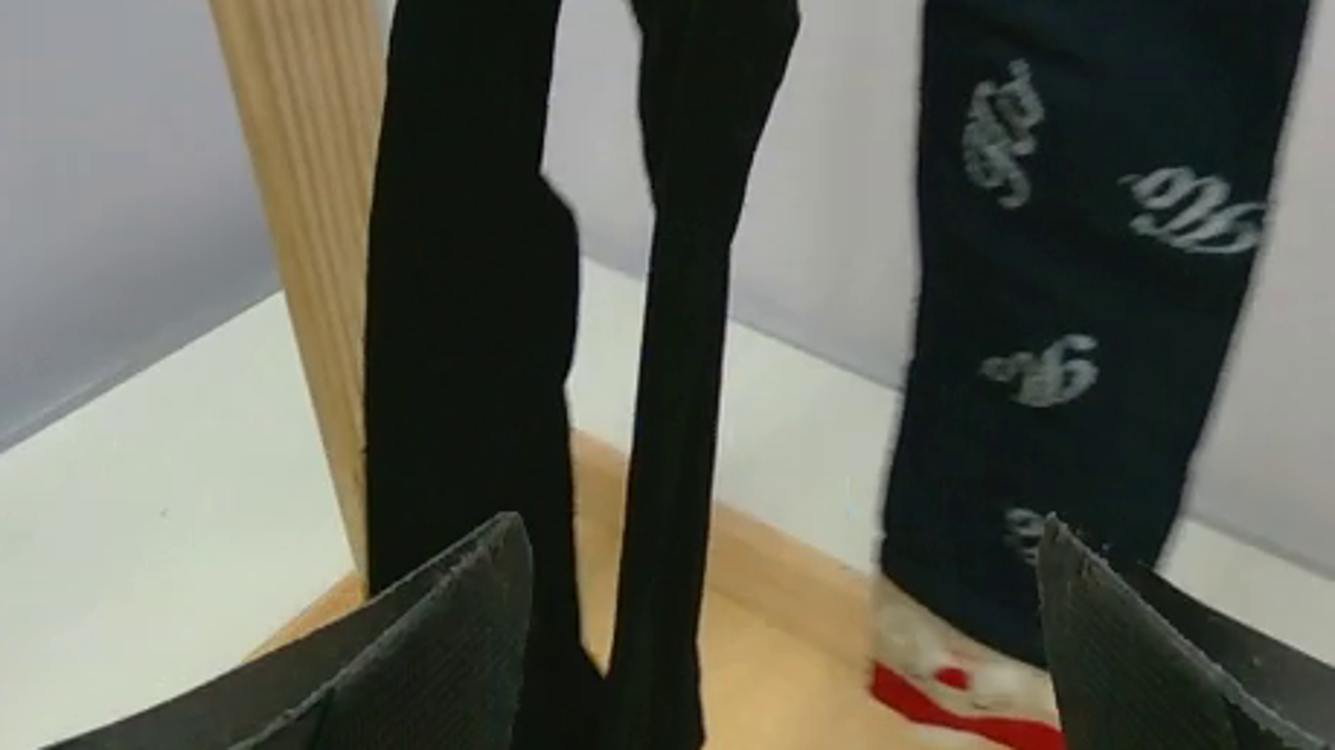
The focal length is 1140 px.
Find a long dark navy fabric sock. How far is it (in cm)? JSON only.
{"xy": [1106, 56], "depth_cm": 22.1}
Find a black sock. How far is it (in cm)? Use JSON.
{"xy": [472, 239], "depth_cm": 19.4}
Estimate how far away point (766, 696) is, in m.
0.53
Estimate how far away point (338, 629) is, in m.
0.10
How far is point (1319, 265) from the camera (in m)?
0.55
